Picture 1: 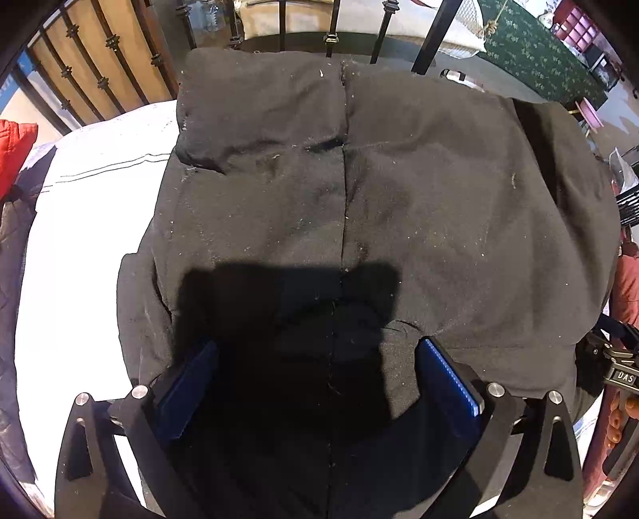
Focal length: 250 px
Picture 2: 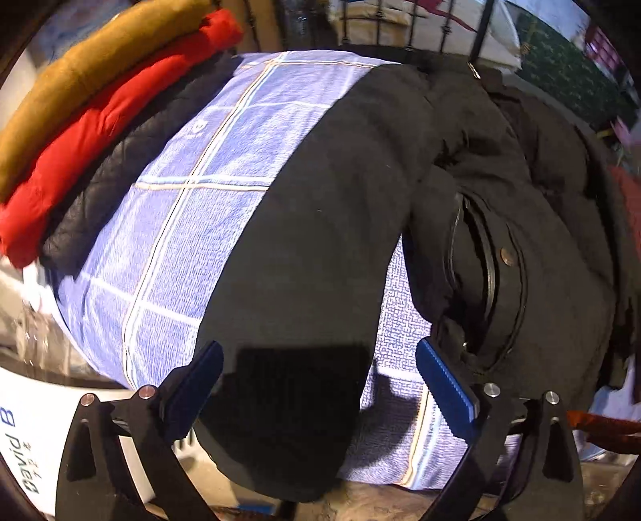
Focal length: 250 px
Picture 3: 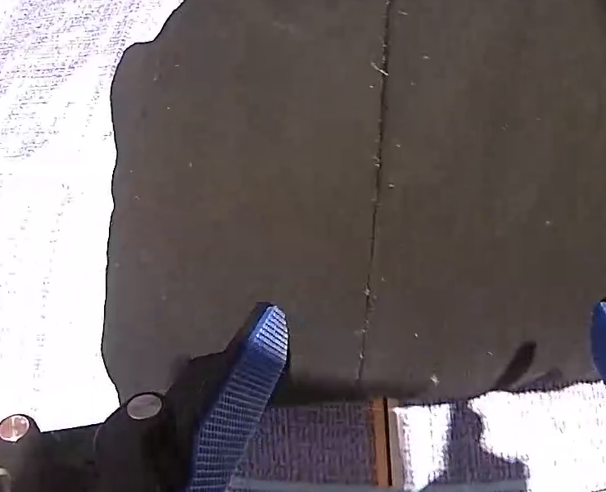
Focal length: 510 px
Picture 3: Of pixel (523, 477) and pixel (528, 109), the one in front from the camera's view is pixel (528, 109).
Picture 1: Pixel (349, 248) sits 12.4 cm from the camera.
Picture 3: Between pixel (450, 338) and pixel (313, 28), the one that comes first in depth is pixel (450, 338).
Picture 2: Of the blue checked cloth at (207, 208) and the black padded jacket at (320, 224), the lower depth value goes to the black padded jacket.
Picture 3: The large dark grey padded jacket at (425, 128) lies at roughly 17.7 cm from the camera.
